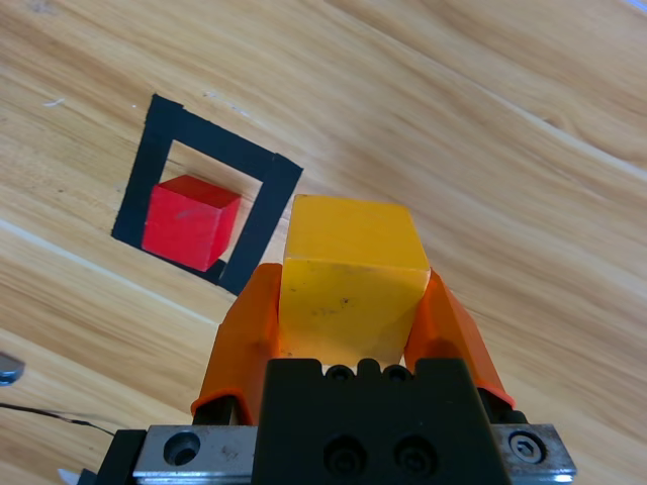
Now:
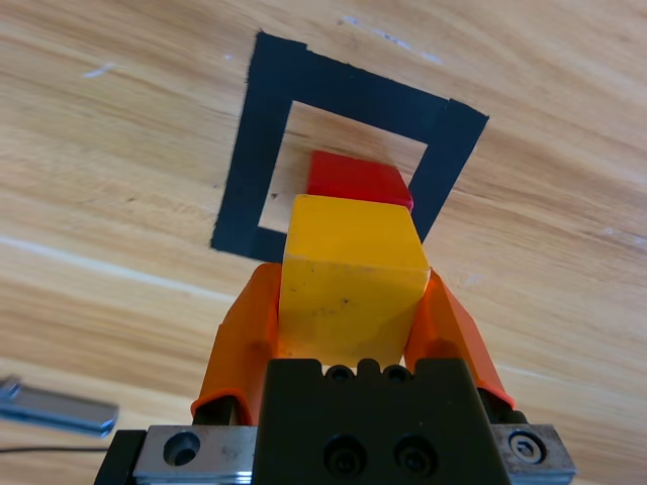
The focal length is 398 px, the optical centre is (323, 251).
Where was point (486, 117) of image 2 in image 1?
[301, 169]
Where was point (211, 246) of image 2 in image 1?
[112, 234]
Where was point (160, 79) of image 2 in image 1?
[90, 114]
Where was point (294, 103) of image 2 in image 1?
[174, 141]
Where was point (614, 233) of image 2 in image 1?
hidden
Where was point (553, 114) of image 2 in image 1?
[348, 173]
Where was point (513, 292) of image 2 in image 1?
hidden
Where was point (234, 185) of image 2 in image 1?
[131, 191]
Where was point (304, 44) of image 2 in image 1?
[182, 105]
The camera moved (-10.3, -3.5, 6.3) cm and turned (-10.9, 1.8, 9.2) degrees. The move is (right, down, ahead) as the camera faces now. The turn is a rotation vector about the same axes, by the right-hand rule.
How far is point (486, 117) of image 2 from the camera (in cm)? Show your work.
Match in image 1: (301, 169)
Lens distortion: small
Corrected for the turn = (301, 169) rotated by (10.9, -1.8, -9.2) degrees = (267, 92)
Shift in x = 267 - 486 = -219 px
Pixels from centre = 267 - 323 = -56 px
Depth = (focal length * move right - pixels from centre * move ahead) / shift = (398 * (-10.3) - (-56) * 6.3) / (-219) = (-4099.4 - (-352.8)) / (-219) = -3746.6 / (-219) = 17.1 cm
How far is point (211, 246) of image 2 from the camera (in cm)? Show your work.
Match in image 1: (112, 234)
Lens distortion: small
Corrected for the turn = (112, 234) rotated by (10.9, -1.8, -9.2) degrees = (85, 193)
Shift in x = 85 - 211 = -126 px
Pixels from centre = 85 - 323 = -238 px
Depth = (focal length * move right - pixels from centre * move ahead) / shift = (398 * (-10.3) - (-238) * 6.3) / (-126) = (-4099.4 - (-1499.4)) / (-126) = -2600 / (-126) = 20.6 cm
